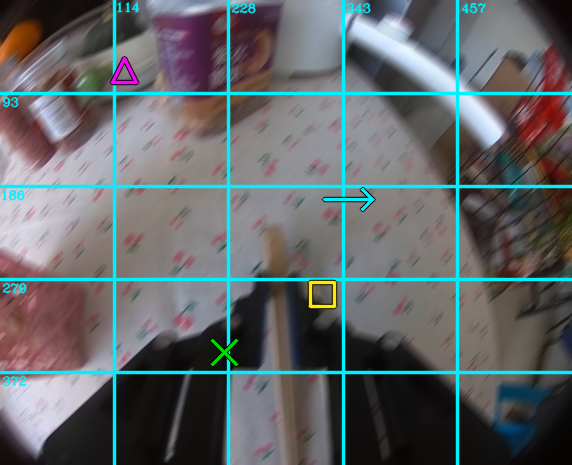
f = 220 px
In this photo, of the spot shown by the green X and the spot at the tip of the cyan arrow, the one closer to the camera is the spot shown by the green X.
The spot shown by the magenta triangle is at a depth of 5.7 inches.
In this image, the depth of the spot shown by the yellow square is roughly 5.4 inches.
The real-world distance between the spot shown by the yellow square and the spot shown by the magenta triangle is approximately 11.1 inches.
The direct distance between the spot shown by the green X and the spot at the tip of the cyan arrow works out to 6.4 inches.
